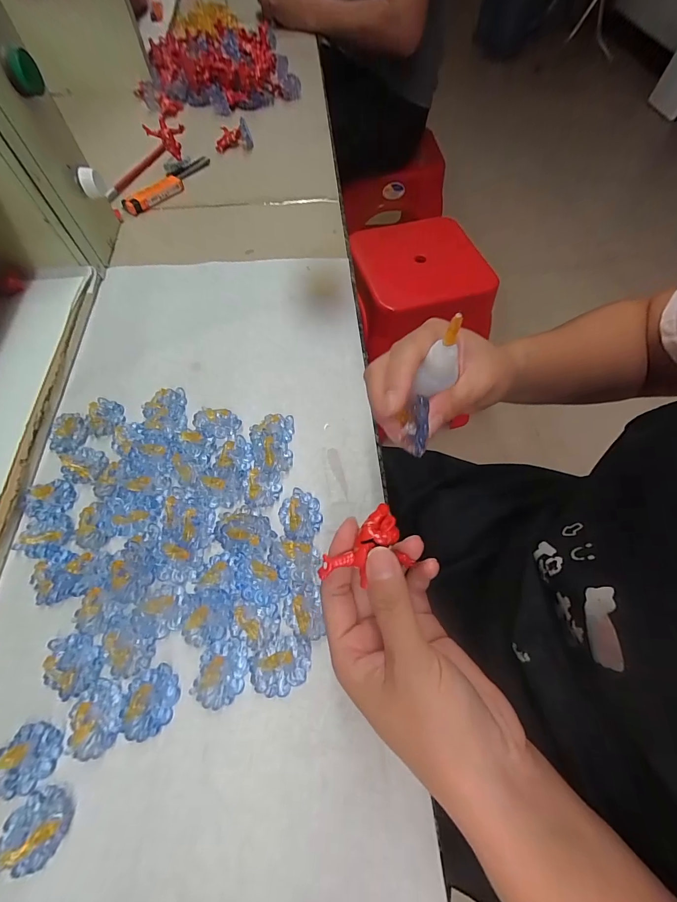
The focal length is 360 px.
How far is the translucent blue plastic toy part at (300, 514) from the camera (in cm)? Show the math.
Edges: (299, 489), (299, 541)
Actual size: about 3.9 cm
Size in pixels = 541 - 489 = 52 px
Distance from the camera = focal length * actual size / size in pixels = 360 * 3.9 / 52 = 27.0 cm
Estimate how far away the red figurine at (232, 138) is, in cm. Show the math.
Edges: (215, 142), (253, 142)
Actual size: about 5.5 cm
Size in pixels = 253 - 215 = 38 px
Distance from the camera = focal length * actual size / size in pixels = 360 * 5.5 / 38 = 52.1 cm
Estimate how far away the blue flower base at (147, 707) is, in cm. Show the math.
Edges: (162, 663), (139, 742)
Actual size: about 4.9 cm
Size in pixels = sqrt((162 - 139)^2 + (742 - 663)^2) = 82 px
Distance from the camera = focal length * actual size / size in pixels = 360 * 4.9 / 82 = 21.5 cm
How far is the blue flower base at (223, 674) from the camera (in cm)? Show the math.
Edges: (217, 642), (217, 709)
Actual size: about 4.2 cm
Size in pixels = 709 - 642 = 67 px
Distance from the camera = focal length * actual size / size in pixels = 360 * 4.2 / 67 = 22.6 cm
